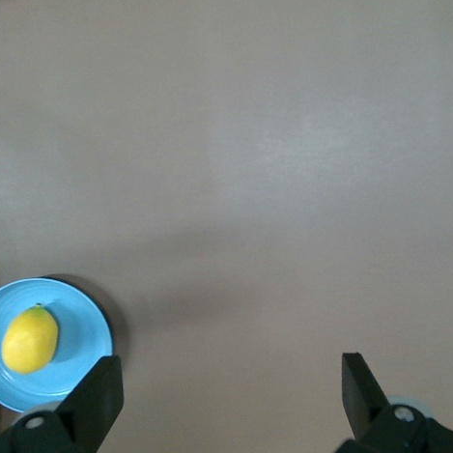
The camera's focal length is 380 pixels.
How far is the lemon @ column 31, row 336 displaced sideways from the gripper fingers? 11.1 inches to the left or so.
What's the range from the camera to the lemon @ column 31, row 336? 19.0 inches or so.
